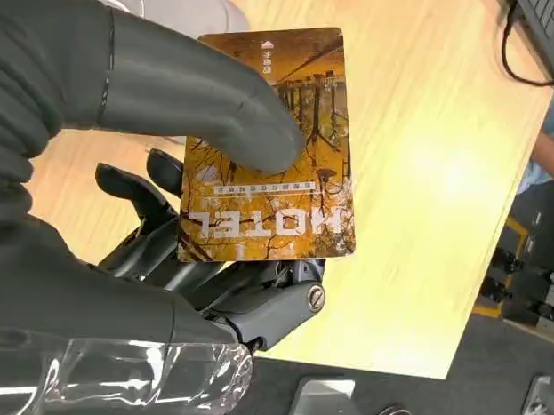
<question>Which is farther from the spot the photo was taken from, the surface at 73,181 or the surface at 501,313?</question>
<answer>The surface at 501,313</answer>
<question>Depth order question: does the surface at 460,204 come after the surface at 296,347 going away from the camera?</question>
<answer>Yes</answer>
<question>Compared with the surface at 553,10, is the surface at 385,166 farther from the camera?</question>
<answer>No</answer>
